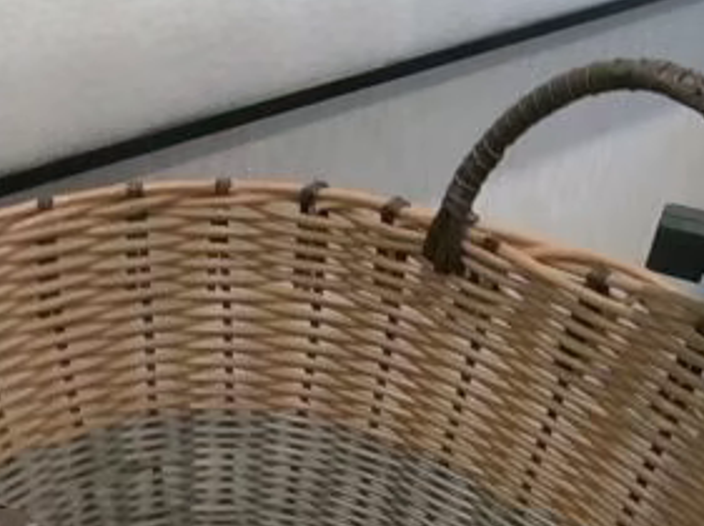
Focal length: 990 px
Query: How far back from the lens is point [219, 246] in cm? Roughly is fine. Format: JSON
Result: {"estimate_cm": 43}
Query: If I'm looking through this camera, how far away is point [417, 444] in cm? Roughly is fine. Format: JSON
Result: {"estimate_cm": 44}
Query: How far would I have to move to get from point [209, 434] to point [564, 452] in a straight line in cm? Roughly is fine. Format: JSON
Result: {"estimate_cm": 16}
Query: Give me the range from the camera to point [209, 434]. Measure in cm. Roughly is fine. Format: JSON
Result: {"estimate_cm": 45}
